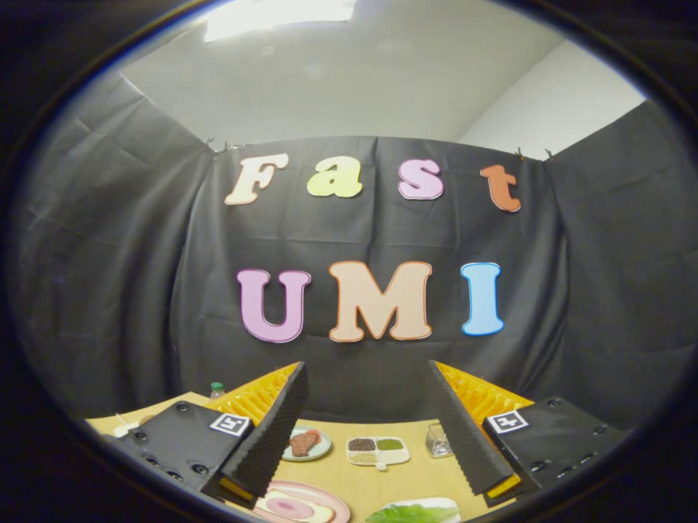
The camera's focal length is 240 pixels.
Estimate depth: the small bottle at 217,391.

450 millimeters.

Find the distance between point 272,240 and the camera.

889 millimeters.

I wonder if point 253,338 is further away from the camera than point 310,182. Answer yes or no.

No.

Which is farther away in this picture, point 256,346 or point 470,169?

Point 470,169.

